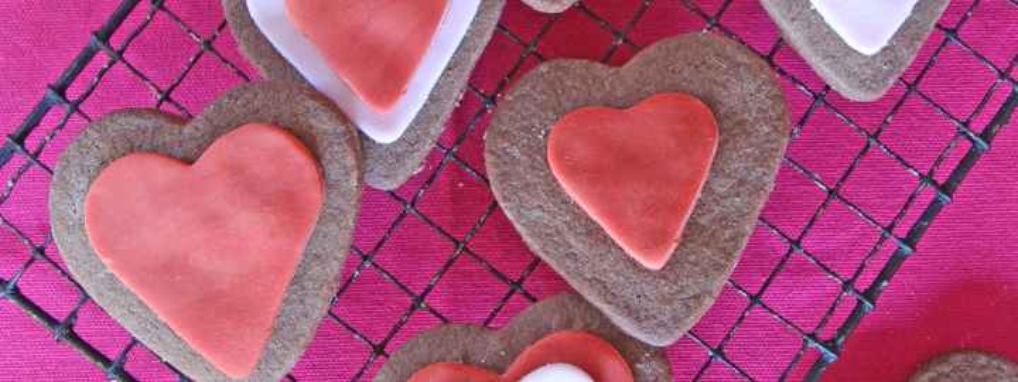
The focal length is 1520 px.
1. Give the 3D distance separating the spot at pixel column 190, row 152 and the chocolate cookie seen at column 717, row 198.
around 0.117 metres
2. Give the 3D distance separating the spot at pixel column 529, row 159 and the spot at pixel column 964, row 78.
around 0.117 metres
3. Range to the chocolate cookie seen at column 717, row 198?
around 0.334 metres
4. I'd like the distance from the camera to the spot at pixel column 529, row 159.
around 0.338 metres
5. In this image, is the spot at pixel column 964, row 78 over 0.23 metres away from the camera? (yes/no)
yes
6. How far off is the spot at pixel column 190, row 152 from whoever took this picture?
around 0.337 metres
7. For this image, determine the depth of the spot at pixel column 513, row 197.
around 0.340 metres
